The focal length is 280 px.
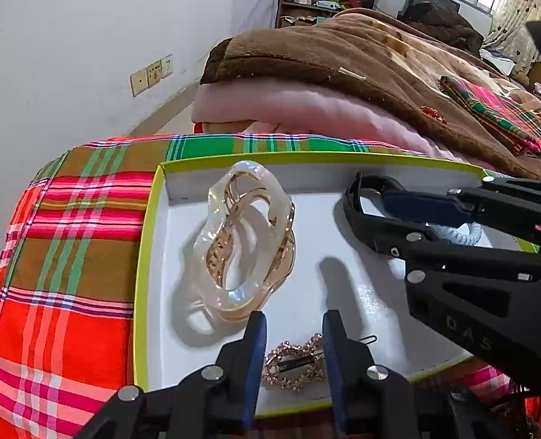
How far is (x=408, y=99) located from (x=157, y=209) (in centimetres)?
44.0

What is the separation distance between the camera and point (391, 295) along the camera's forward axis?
0.159 metres

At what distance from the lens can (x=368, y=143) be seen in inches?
10.11

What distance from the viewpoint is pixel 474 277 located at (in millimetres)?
79

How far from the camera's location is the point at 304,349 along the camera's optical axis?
13.2cm

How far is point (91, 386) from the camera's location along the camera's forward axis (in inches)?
4.30

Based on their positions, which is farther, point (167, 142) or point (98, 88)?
point (98, 88)

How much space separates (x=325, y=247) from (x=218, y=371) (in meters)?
0.119

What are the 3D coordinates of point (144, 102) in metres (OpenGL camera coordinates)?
(-0.512, 0.480, -0.985)

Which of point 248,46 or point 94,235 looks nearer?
point 94,235

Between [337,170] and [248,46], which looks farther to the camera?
[248,46]

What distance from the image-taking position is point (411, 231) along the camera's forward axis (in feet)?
0.411

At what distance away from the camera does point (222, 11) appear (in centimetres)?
117.5

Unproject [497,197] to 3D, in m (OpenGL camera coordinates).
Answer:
(0.118, 0.015, -0.111)

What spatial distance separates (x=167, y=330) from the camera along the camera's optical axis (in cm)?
13.9

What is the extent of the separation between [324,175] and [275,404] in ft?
0.511

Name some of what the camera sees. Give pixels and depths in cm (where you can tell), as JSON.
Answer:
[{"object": "brown blanket", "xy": [366, 65], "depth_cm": 39.9}, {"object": "plaid cloth", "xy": [64, 280], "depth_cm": 14.7}, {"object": "pale blue coil hair tie", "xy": [457, 237]}, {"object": "black wristband", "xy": [356, 209], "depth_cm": 18.3}]

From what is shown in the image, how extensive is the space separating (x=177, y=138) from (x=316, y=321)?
197 millimetres
